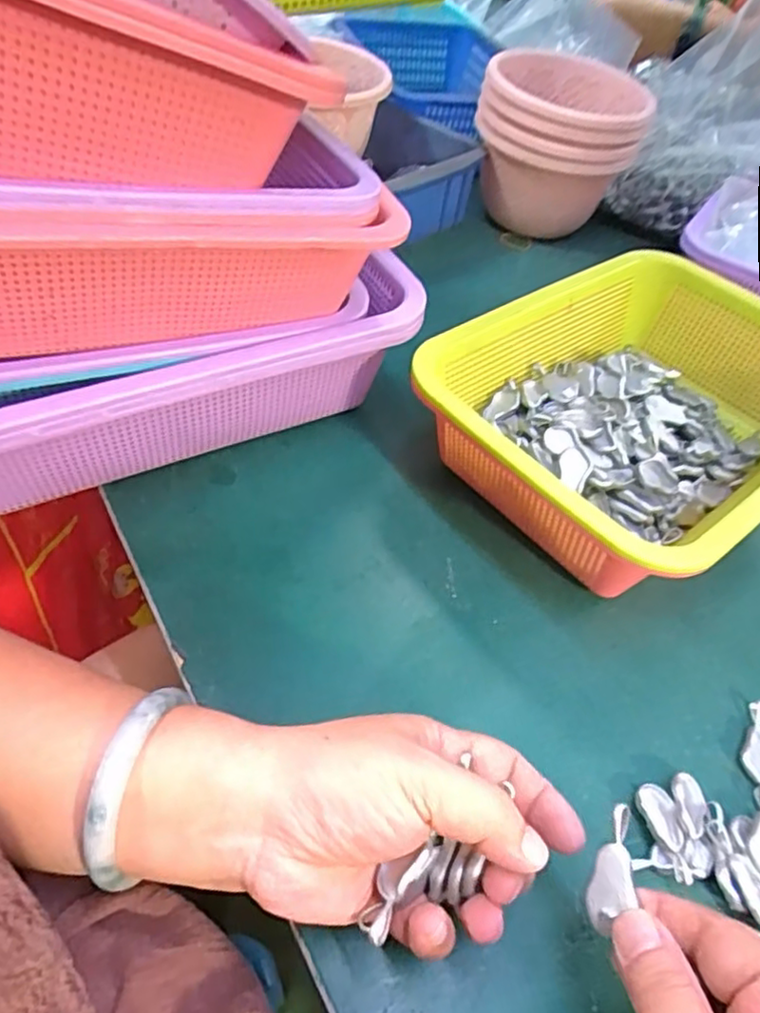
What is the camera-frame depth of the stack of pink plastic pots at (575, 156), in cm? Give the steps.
Edge pixels: (553, 51), (553, 239)
True size across the view: about 18.8 cm
Size in pixels = 239 - 51 = 188 px
Focal length: about 650 px
Distance = focal length * true size / size in pixels = 650 * 18.8 / 188 = 65.0 cm
